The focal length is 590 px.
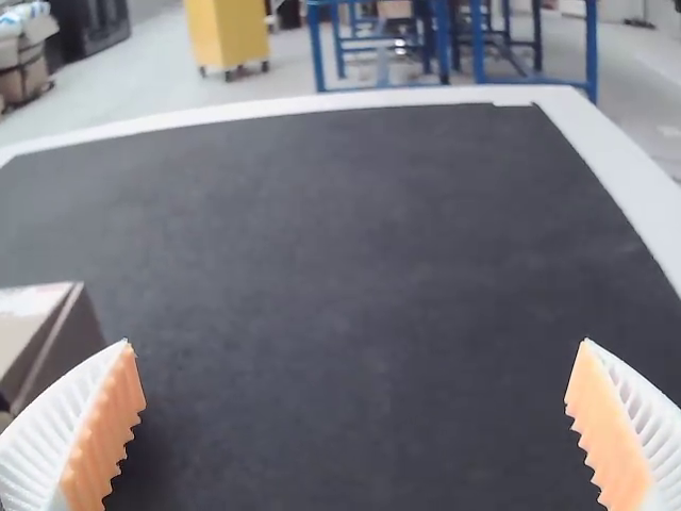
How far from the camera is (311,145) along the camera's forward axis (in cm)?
79.7

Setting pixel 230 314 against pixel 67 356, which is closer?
pixel 67 356

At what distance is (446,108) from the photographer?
0.897m

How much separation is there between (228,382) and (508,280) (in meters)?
0.238

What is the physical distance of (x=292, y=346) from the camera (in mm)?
425

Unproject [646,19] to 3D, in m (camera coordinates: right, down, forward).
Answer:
(3.006, -2.512, 4.652)

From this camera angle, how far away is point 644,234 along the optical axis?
0.515 metres

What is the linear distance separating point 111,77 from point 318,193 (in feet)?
15.836

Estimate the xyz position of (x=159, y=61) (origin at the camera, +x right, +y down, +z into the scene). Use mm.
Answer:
(-1744, -1904, 4834)

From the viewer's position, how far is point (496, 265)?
0.491 meters

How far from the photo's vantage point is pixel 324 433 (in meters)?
0.347

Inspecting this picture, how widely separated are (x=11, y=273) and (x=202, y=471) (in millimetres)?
408

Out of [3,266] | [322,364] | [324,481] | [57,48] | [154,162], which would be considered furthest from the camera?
[57,48]

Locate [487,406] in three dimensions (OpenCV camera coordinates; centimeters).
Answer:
(8.7, 8.7, 35.2)

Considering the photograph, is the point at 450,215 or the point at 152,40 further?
the point at 152,40

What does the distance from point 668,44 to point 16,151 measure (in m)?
5.349

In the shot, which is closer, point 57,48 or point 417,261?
point 417,261

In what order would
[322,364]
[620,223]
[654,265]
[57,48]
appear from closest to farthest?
[322,364], [654,265], [620,223], [57,48]

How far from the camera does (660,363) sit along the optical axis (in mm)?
359

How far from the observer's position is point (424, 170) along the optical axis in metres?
0.680

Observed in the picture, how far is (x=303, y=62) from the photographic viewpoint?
4.085 meters

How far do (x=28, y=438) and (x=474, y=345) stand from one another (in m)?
0.348

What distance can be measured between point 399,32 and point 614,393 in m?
4.229
